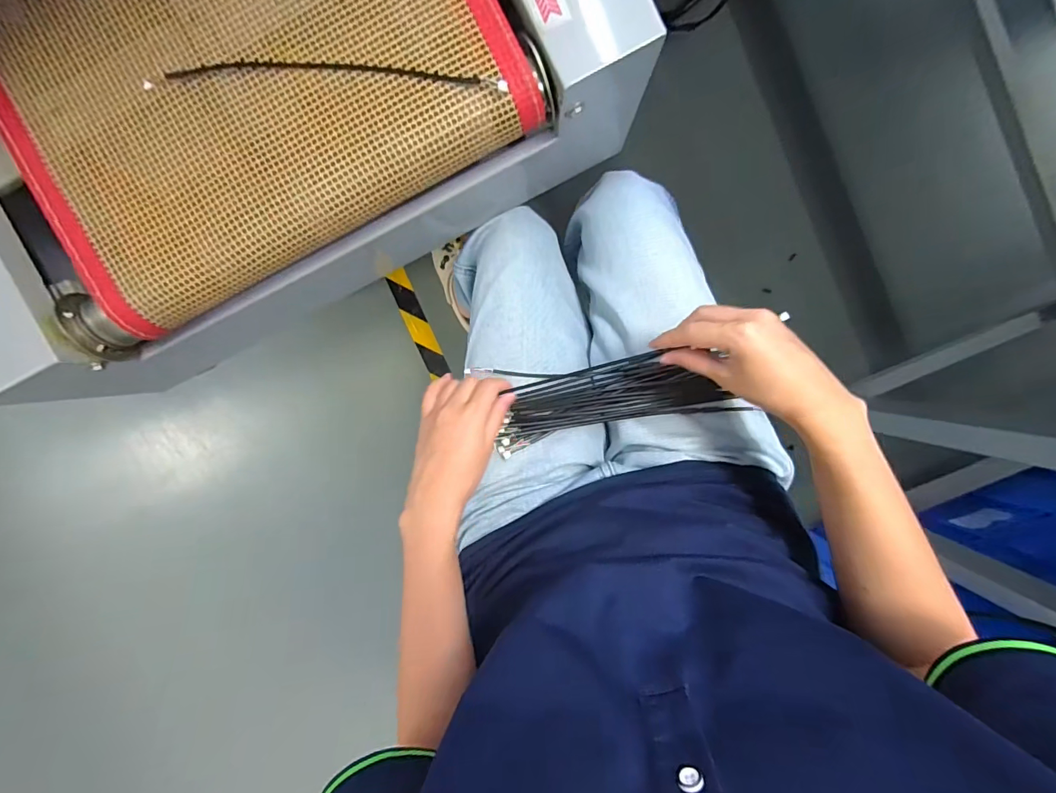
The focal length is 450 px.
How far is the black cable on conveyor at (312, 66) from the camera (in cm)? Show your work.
Endpoints: (164, 73), (508, 87)
True size ≈ 26.6 cm
Apparent size = √((508 - 164)² + (87 - 73)²) = 344 px
Depth = focal length · true size / apparent size = 450 · 26.6 / 344 = 34.8 cm
